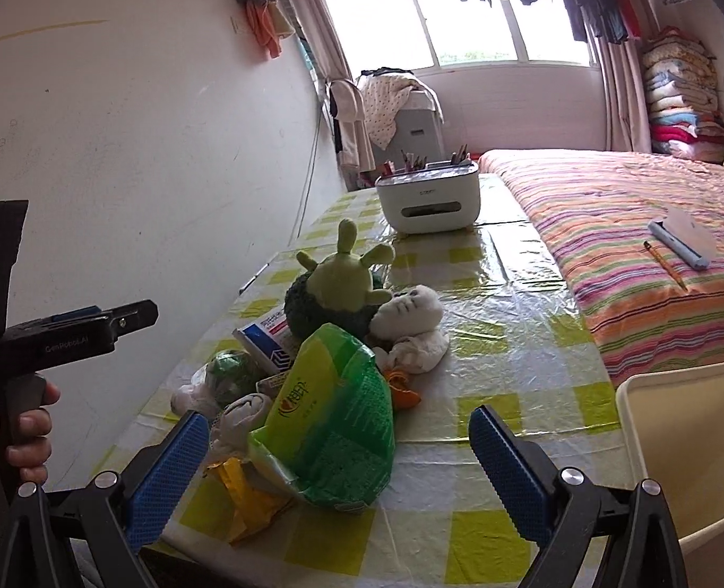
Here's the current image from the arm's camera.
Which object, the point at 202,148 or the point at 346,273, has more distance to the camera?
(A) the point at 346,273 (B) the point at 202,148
B
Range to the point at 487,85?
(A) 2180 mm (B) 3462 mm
A
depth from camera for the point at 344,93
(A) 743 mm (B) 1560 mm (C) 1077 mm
B
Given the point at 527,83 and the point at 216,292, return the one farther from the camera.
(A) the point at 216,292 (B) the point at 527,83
B
